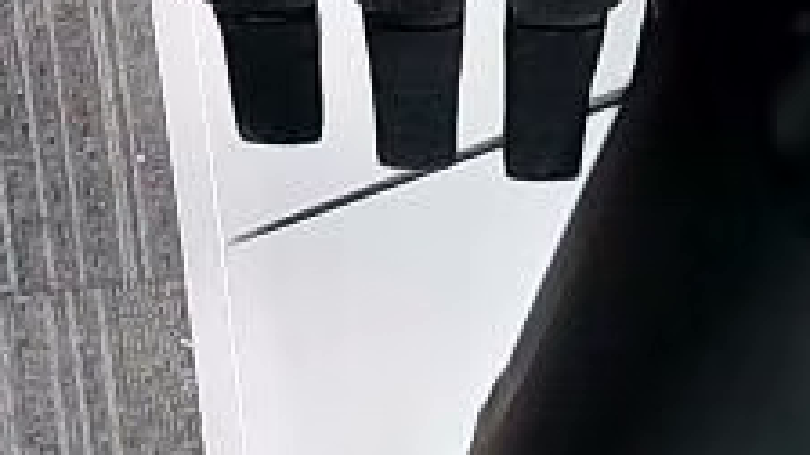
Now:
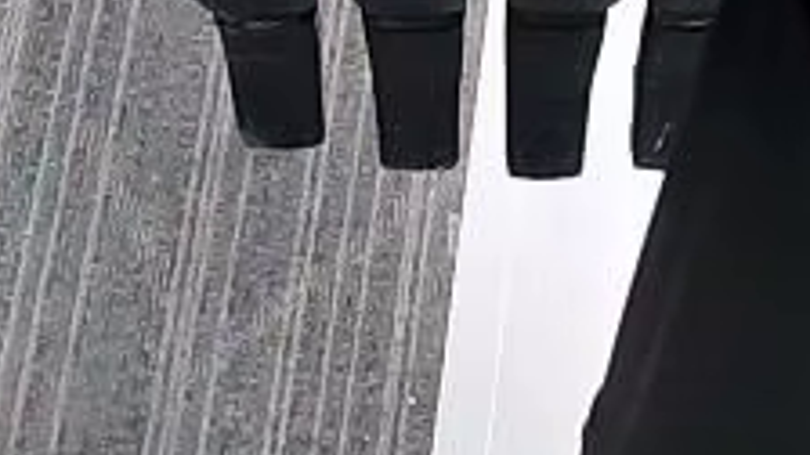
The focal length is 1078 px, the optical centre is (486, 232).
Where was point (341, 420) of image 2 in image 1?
[68, 193]
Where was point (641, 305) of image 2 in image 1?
on the gripper
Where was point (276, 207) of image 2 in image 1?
out of view
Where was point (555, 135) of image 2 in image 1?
on the gripper
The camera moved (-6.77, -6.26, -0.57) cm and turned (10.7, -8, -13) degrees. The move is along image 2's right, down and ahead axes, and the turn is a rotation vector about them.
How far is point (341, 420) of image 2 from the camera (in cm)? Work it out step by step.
Same point in image 1: (68, 193)
Lens distortion: small
With the camera's turn undone = (68, 193) rotated by (-10.7, 8, 13) degrees = (228, 318)
Disparity in x = 228 - 341 = -113 px
Pixels from centre = 228 - 486 = -258 px
Depth = (focal length * move right - pixels from centre * move ahead) / disparity = (1078 * (-6.77) - (-258) * (-0.57)) / (-113) = (-7298.06 - 147.06) / (-113) = -7445.12 / (-113) = 65.9 cm
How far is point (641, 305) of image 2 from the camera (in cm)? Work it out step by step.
Same point in image 1: it moves with the camera, so can't triangulate
Depth ≈ 6.5 cm
